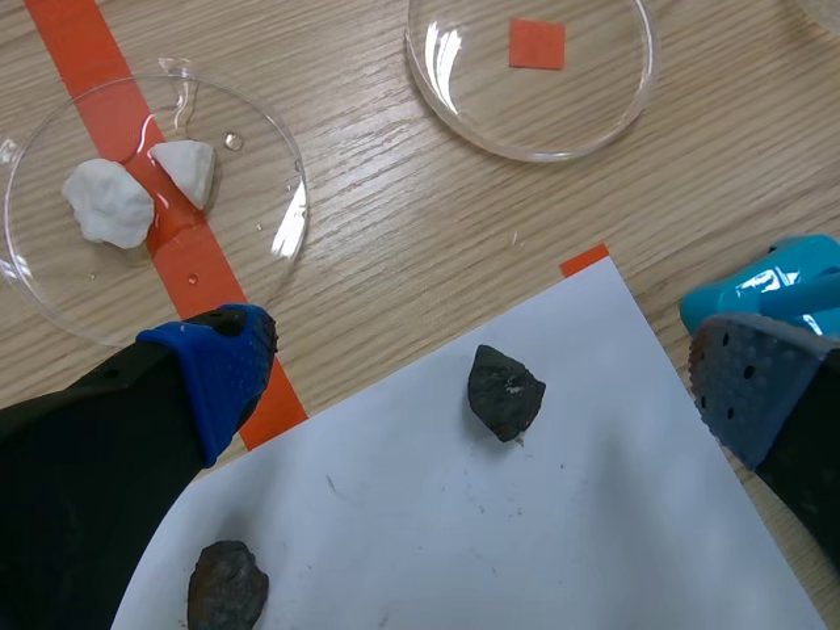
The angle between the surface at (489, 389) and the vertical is 58 degrees.
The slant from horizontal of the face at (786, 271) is 9 degrees.
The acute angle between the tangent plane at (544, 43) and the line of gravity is 89 degrees.
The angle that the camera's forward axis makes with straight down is 13 degrees.
